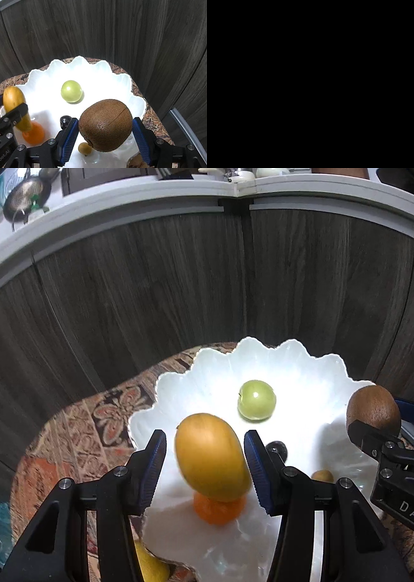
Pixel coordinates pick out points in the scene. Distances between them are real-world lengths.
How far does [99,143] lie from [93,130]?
0.047 ft

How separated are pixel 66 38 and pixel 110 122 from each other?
1.378 ft

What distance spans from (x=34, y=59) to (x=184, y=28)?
0.523 m

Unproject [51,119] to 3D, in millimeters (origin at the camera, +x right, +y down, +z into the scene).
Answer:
(-116, 77, 219)

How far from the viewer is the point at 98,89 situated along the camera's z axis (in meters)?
0.250

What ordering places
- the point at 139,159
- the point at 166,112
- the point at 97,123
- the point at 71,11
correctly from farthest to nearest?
1. the point at 71,11
2. the point at 166,112
3. the point at 139,159
4. the point at 97,123

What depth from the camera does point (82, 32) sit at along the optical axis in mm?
426

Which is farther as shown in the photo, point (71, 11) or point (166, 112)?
point (71, 11)

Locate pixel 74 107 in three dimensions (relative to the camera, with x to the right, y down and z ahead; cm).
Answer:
(-6.6, 5.2, 24.0)

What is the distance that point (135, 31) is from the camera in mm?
339

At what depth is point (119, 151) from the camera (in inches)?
5.90

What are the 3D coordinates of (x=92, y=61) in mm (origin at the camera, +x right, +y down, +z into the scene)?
(-38, -75, 359)

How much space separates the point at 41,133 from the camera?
174 mm

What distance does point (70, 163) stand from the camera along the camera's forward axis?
15.6 centimetres

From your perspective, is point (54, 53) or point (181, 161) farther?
point (54, 53)

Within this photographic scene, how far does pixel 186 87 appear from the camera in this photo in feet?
0.730

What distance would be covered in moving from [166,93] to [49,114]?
32.0 centimetres

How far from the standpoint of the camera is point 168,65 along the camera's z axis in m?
0.259

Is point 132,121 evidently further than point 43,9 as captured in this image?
No

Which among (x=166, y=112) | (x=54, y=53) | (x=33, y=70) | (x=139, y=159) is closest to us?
(x=139, y=159)

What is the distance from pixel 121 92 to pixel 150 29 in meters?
0.205

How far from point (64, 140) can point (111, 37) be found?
0.508 metres

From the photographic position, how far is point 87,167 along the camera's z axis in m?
0.148
